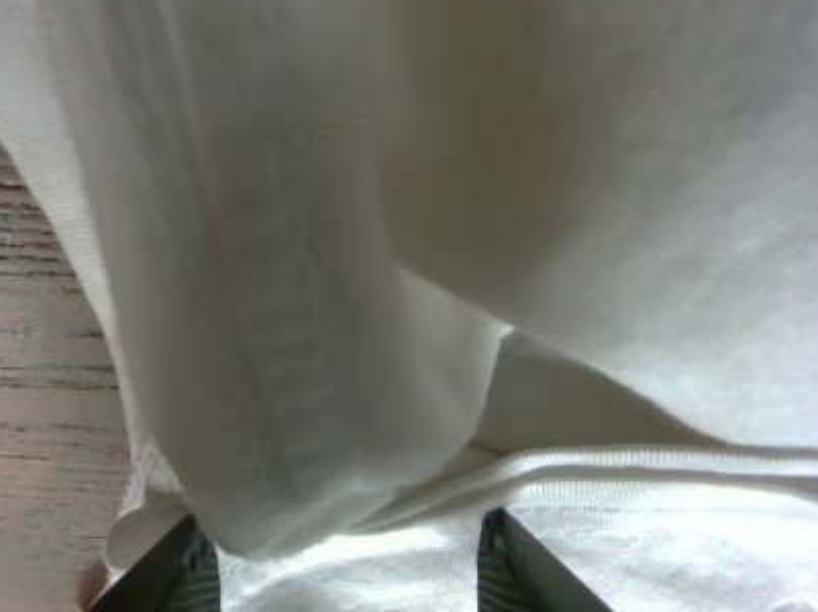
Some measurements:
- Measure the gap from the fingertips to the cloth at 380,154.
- Estimated at 0.055 m.
